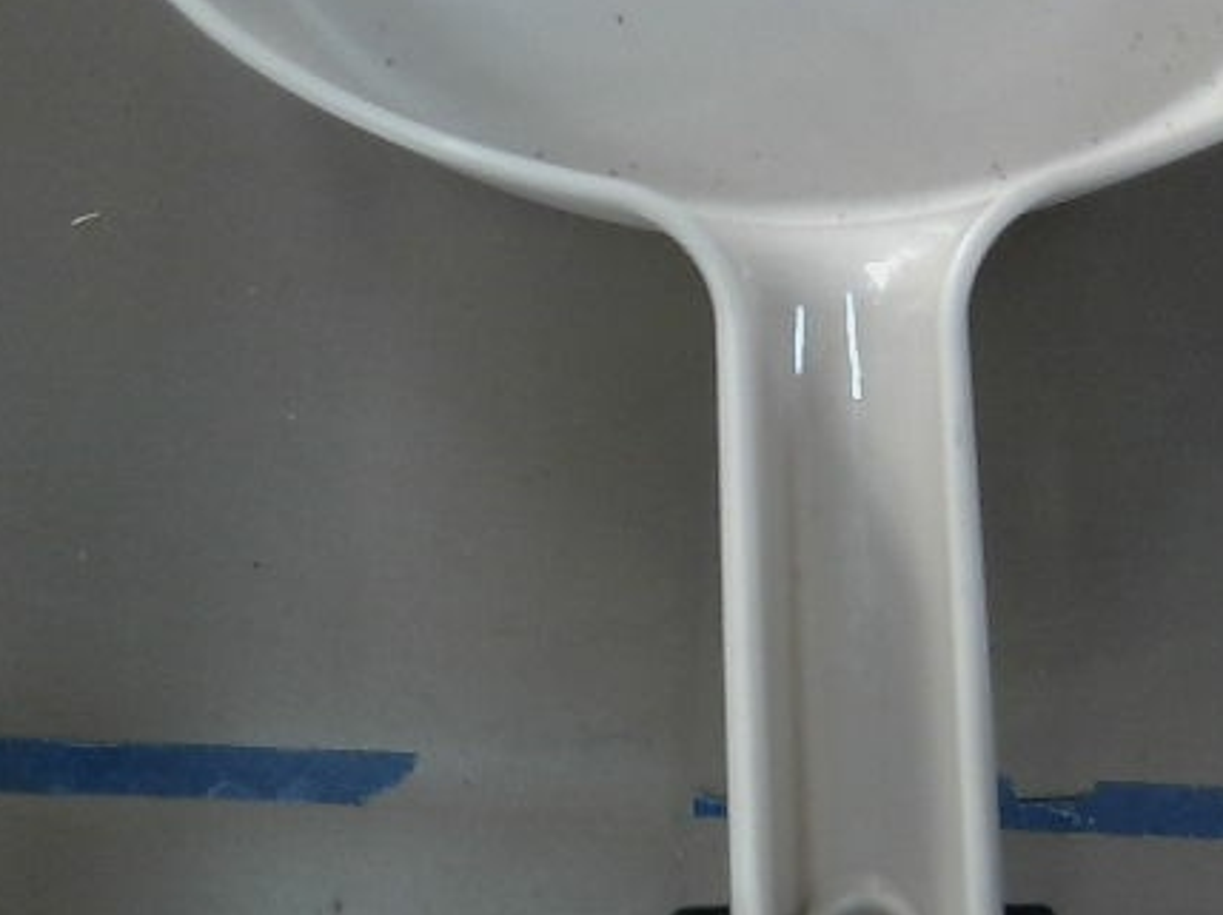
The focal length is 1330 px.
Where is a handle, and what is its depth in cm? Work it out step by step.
Location: (865, 902)
Edges: (728, 713), (987, 703)
Apparent size = sqrt((987 - 728)**2 + (713 - 703)**2) = 259 px
True size ~ 2.9 cm
Distance = focal length * true size / apparent size = 1330 * 2.9 / 259 = 14.9 cm
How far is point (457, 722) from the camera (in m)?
0.242
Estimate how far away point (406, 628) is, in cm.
24.0
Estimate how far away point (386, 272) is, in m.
0.236
